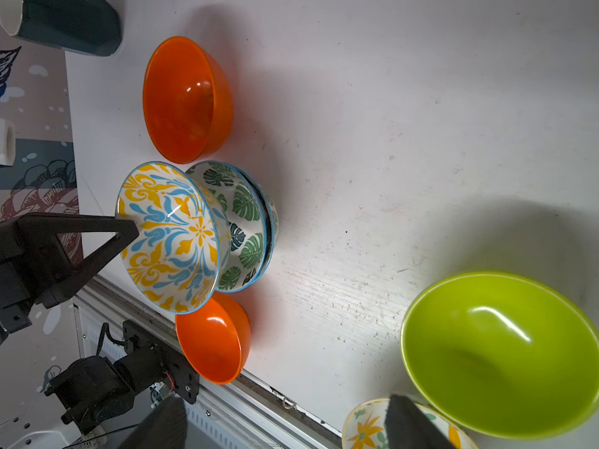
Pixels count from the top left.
1. What movement along the gripper's own three axes takes its tips to the leaf-printed white bowl seen at (215, 176)? Give it in meters. Use signs: + is right and down and forward.
-0.064, -0.030, 0.192
2. What's the horizontal offset of the orange bowl seen at (187, 93) from the tool tip in this view? Give it in meters. Positive means right.
-0.112
3. is the yellow-blue patterned bowl seen at (176, 258) more right than the gripper fingers
Answer yes or no.
no
